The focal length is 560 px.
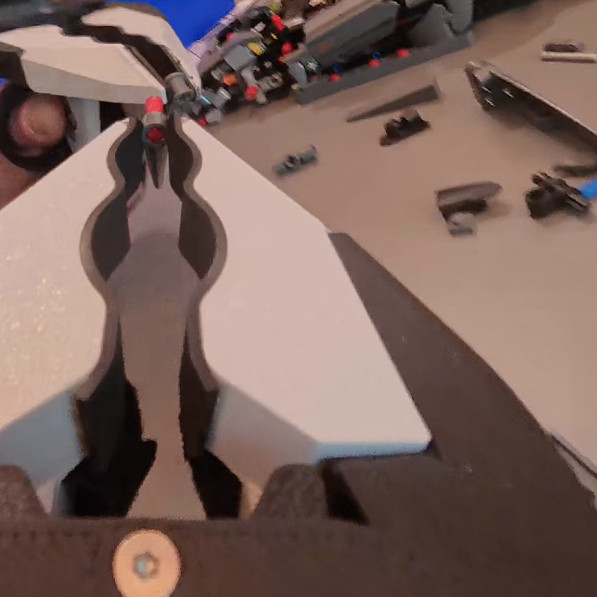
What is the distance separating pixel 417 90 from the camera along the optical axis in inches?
11.54

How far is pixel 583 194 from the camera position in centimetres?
21.5

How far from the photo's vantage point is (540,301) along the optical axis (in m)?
0.202

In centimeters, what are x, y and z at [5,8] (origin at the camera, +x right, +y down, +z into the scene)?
(-14.6, -14.7, 24.0)

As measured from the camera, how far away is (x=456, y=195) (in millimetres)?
235

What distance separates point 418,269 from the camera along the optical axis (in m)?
0.229

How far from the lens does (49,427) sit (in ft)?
0.218

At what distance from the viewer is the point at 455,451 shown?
74mm

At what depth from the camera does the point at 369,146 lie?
0.294m

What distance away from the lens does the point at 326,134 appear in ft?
1.047
